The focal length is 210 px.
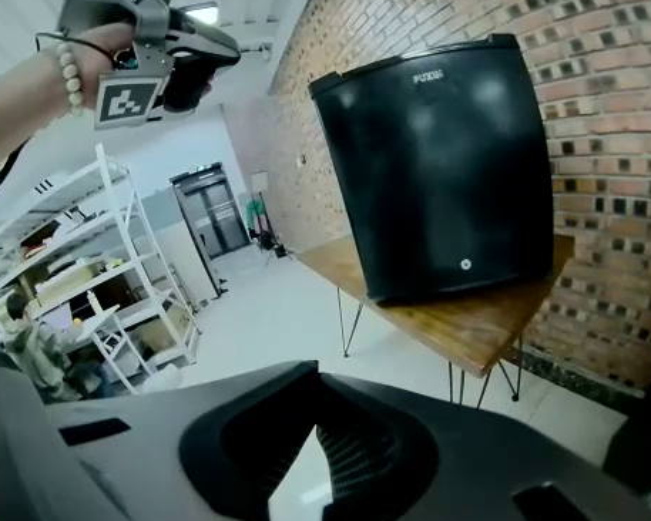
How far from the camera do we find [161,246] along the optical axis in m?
2.640

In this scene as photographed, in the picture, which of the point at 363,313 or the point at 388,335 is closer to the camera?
the point at 388,335

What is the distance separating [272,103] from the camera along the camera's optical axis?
2.250m

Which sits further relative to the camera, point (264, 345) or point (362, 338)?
point (264, 345)

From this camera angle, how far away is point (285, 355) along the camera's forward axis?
154.0 centimetres

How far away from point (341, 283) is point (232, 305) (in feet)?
8.106

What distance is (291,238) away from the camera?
4.009 m

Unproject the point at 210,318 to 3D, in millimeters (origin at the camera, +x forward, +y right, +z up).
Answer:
(2528, -1479, -750)

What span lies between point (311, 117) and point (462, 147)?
1.800 meters

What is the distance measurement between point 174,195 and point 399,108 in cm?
332.4

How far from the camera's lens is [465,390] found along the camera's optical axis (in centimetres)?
85.5

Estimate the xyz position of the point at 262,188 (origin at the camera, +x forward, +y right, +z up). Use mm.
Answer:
(3738, -1146, 1318)

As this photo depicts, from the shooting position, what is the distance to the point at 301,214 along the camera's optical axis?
2.956 m

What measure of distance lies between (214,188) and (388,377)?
538.6cm

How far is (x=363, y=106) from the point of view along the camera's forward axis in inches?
12.89

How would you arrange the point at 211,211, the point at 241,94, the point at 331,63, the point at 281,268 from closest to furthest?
1. the point at 331,63
2. the point at 241,94
3. the point at 281,268
4. the point at 211,211

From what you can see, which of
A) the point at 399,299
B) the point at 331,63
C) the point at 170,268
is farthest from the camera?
the point at 170,268

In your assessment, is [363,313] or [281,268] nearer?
[363,313]

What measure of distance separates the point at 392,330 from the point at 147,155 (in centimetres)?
554.1

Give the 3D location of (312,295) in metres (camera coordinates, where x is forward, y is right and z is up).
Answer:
(2.345, -0.141, -0.383)

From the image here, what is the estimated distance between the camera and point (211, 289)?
3075 millimetres

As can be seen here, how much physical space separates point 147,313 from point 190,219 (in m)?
1.928

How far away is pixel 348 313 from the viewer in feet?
5.890
